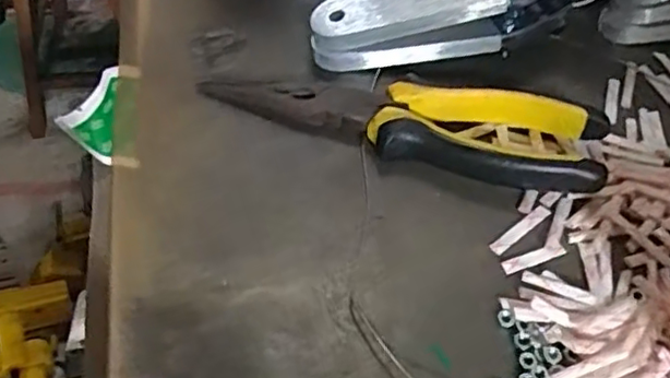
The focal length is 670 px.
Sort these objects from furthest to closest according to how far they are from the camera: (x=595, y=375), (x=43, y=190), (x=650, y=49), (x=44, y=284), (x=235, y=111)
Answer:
(x=43, y=190) > (x=44, y=284) > (x=650, y=49) > (x=235, y=111) > (x=595, y=375)

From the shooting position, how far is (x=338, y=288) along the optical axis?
0.278 metres

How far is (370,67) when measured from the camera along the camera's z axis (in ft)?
1.143

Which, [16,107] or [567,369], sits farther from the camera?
[16,107]

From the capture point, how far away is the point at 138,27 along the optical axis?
1.217 ft

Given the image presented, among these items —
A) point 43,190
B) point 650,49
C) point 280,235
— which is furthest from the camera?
point 43,190

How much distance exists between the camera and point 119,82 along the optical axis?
0.348 metres

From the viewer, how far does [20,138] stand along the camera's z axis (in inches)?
50.74

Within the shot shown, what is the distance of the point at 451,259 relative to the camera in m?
0.289

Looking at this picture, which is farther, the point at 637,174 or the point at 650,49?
the point at 650,49

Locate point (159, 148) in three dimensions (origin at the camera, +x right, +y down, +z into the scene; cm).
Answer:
(-8.2, -1.9, 31.7)

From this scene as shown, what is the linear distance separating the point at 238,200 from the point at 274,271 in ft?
0.127

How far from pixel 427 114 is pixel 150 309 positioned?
15.6cm

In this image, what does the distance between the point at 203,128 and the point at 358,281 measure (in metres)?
0.109

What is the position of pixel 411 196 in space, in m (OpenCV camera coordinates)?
(0.035, 0.003, 0.307)

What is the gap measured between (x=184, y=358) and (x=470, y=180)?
14.7cm

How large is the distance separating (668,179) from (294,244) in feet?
0.577

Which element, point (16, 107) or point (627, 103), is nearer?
point (627, 103)

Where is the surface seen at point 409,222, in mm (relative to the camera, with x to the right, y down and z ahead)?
(33, 15, 298)

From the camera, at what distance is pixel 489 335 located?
26.9 centimetres

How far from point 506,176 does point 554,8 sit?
0.108 m

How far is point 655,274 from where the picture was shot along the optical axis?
0.285 meters

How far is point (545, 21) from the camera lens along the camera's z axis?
35.8 centimetres
